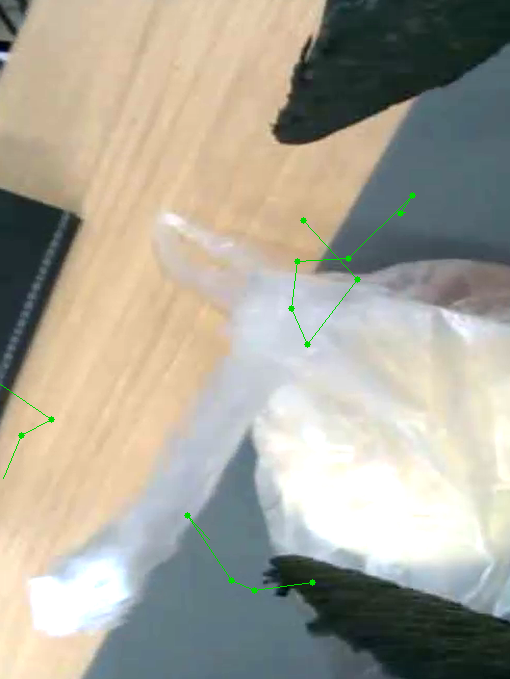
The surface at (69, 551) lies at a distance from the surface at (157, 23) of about 282 millimeters.
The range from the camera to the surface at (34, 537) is 263 millimeters.
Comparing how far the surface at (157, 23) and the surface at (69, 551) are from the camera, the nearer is the surface at (69, 551).
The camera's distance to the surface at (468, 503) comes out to 158 millimeters.
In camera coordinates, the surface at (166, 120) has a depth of 274 millimeters.
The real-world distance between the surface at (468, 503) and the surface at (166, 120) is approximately 219 millimeters.
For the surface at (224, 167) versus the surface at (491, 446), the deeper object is the surface at (224, 167).
